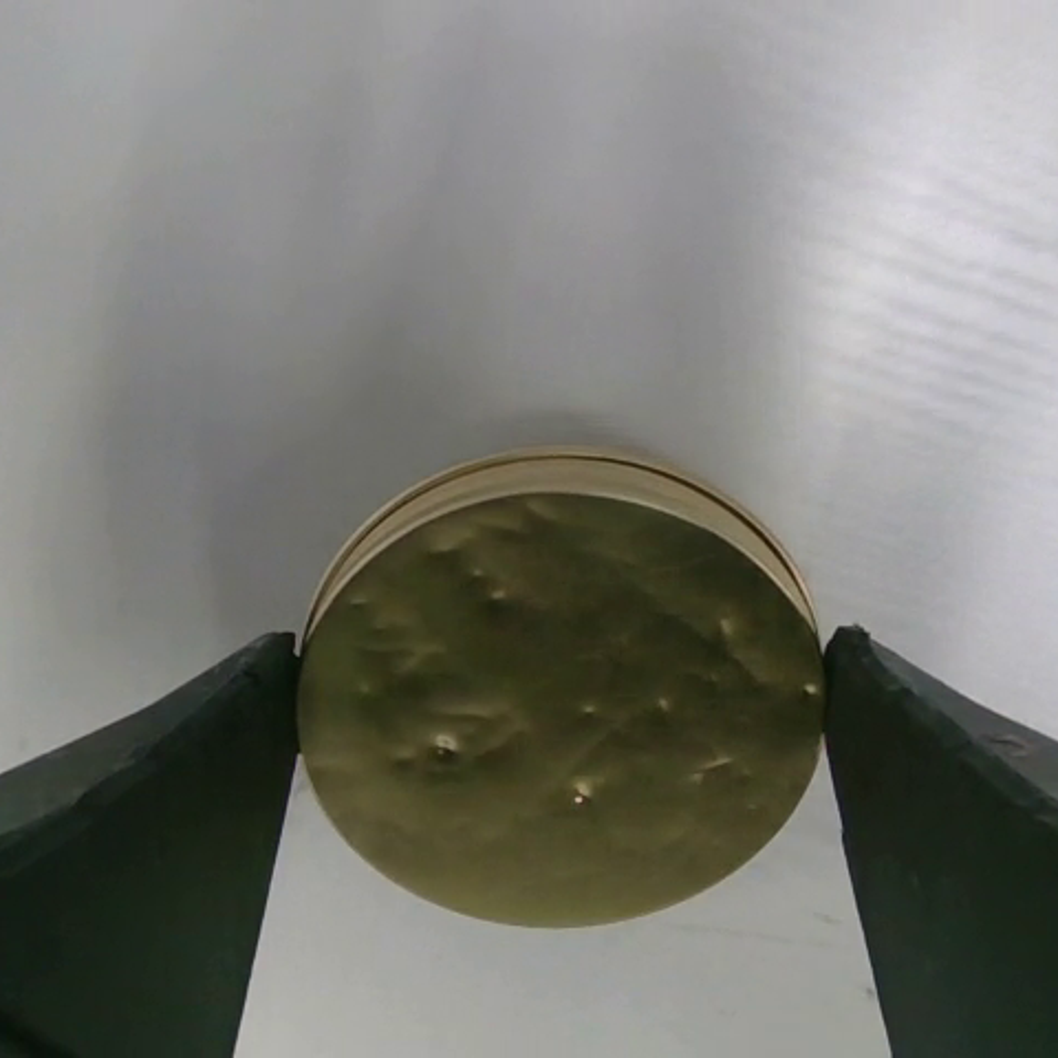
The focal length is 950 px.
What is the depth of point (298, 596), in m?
0.16
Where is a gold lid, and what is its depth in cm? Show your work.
Location: (560, 677)
Endpoints: (300, 687), (821, 687)
Span in pixels = 821 − 300 = 521 px
True span ≈ 7.3 cm
Depth = focal length × true span ÷ span in pixels = 950 × 7.3 ÷ 521 = 13.3 cm
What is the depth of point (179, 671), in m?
0.17
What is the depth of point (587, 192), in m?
0.13
